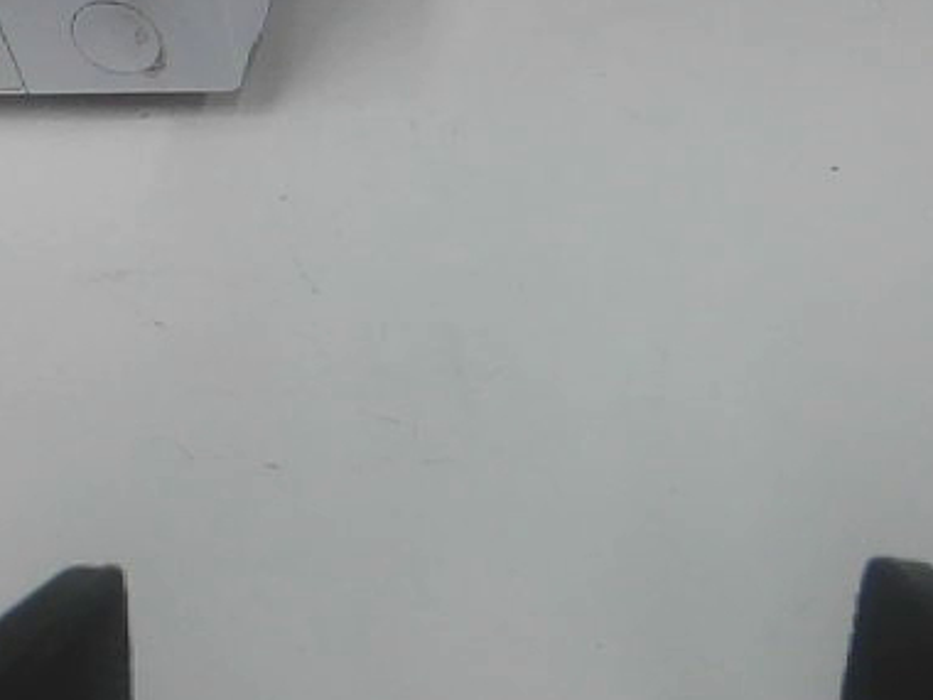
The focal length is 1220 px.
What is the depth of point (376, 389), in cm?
44.1
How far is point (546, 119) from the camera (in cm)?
53.1
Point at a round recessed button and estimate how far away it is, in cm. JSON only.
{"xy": [114, 35], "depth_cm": 50.1}
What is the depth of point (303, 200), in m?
0.505
